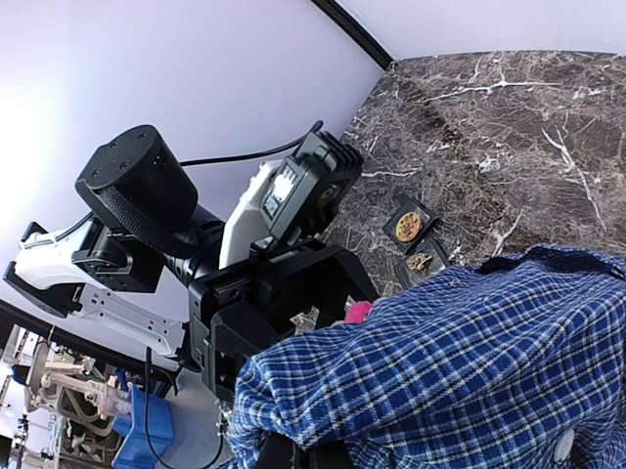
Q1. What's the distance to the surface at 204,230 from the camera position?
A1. 9.0 inches

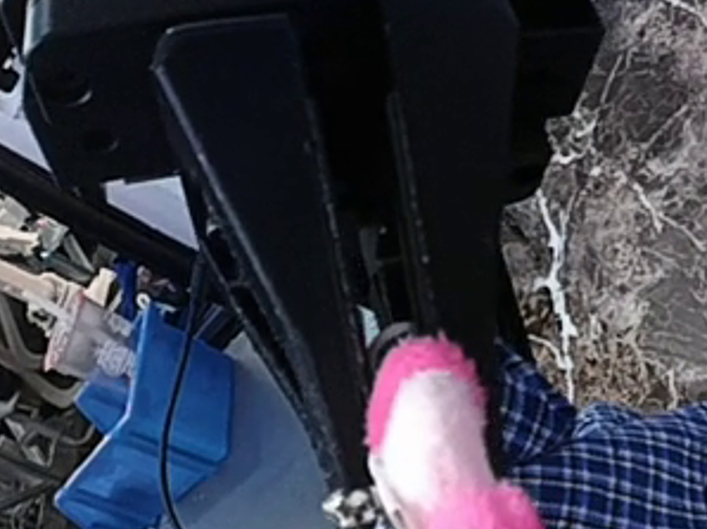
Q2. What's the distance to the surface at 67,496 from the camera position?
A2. 32.4 inches

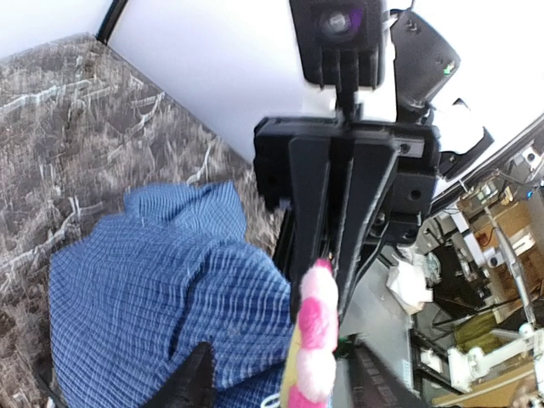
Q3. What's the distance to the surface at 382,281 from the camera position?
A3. 32.7 inches

